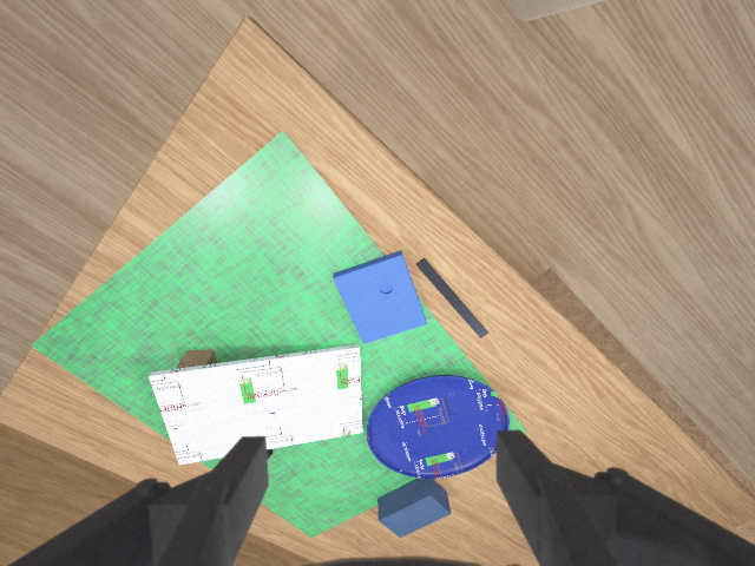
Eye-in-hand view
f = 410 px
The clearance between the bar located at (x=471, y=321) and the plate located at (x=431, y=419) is 53mm.
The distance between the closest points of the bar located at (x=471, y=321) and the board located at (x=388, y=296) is 10mm.
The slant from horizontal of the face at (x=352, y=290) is 0 deg.
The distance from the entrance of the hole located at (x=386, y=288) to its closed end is 3mm.
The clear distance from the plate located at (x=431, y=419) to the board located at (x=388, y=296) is 72mm.
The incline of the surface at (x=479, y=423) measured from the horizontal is 1 deg.
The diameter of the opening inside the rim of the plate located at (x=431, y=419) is 182mm.
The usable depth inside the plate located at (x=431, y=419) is 12mm.
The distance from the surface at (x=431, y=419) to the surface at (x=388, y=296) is 203mm.
